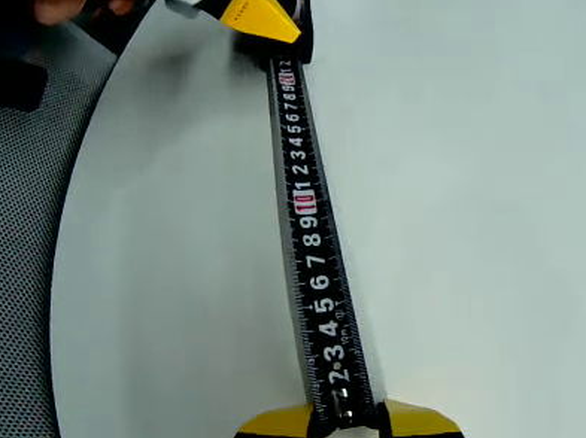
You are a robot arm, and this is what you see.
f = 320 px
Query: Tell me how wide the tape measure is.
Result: ~2.2 centimetres
